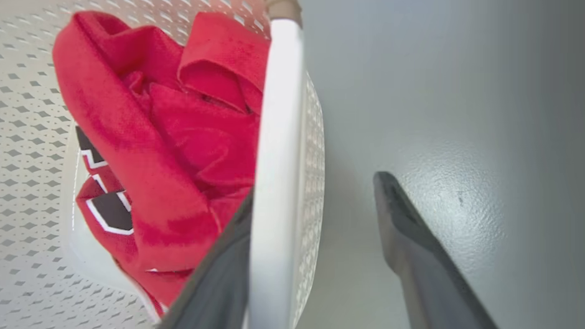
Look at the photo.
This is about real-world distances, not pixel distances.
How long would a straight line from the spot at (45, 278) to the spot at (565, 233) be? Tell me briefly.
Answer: 38.4 centimetres or so.
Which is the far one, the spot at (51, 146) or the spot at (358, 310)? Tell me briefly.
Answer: Looks like the spot at (51, 146).
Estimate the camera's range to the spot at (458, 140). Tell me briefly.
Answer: 20.5 centimetres or so.
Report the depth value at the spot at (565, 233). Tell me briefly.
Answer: About 18.1 centimetres from the camera.
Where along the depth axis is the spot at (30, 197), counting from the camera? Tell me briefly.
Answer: About 26.7 centimetres.
